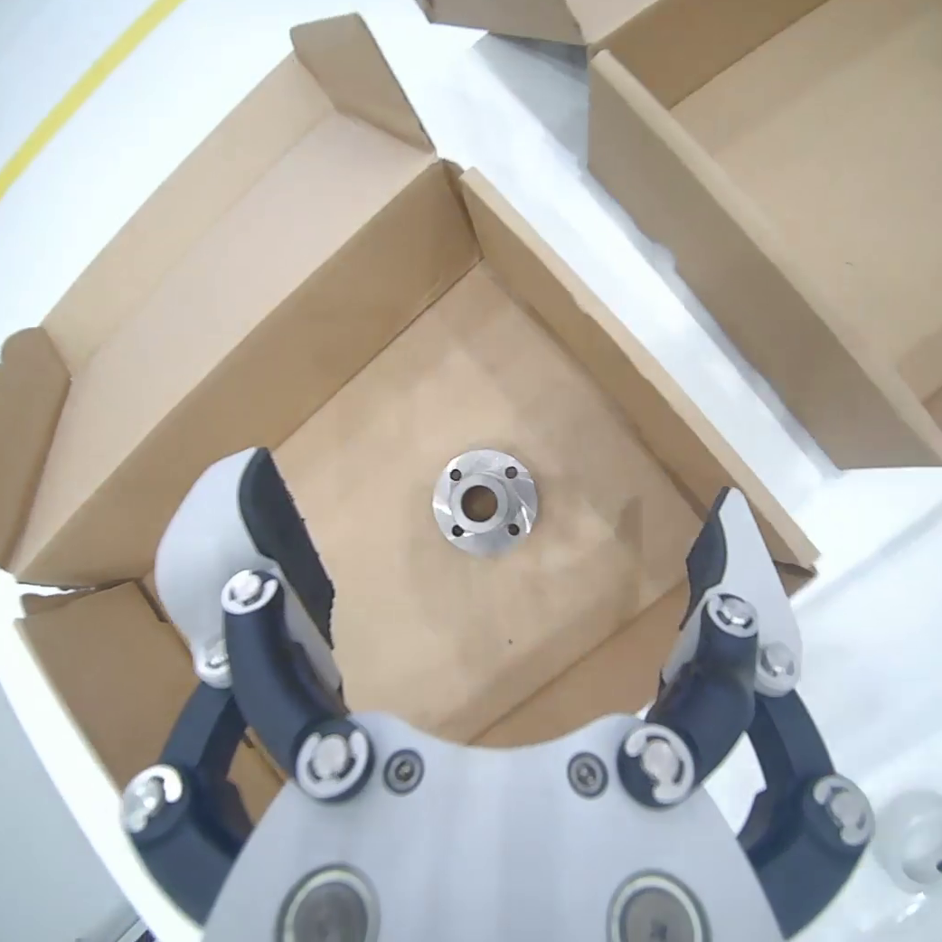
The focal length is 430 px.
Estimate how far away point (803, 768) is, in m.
0.067
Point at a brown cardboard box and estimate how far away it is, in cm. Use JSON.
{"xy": [315, 294], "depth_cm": 19.7}
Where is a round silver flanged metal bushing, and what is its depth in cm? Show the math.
Pixel: (485, 503)
Opposite edges: (461, 454), (508, 548)
Size in the image = sqrt((508 - 461)^2 + (548 - 454)^2) = 105 px
Actual size ≈ 5.6 cm
Distance = focal length * actual size / size in the image = 430 * 5.6 / 105 = 22.9 cm
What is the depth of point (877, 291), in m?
0.206
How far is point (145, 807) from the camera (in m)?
0.060
